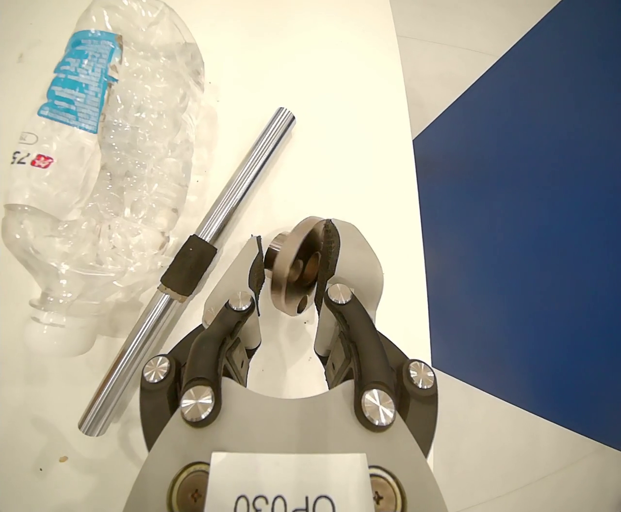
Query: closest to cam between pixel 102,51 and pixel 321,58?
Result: Pixel 102,51
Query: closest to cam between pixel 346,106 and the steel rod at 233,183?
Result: The steel rod at 233,183
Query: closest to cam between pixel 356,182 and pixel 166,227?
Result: Pixel 166,227
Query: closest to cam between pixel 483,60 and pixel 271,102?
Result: Pixel 271,102
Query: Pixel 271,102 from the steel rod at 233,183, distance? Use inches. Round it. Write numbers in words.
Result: Three inches
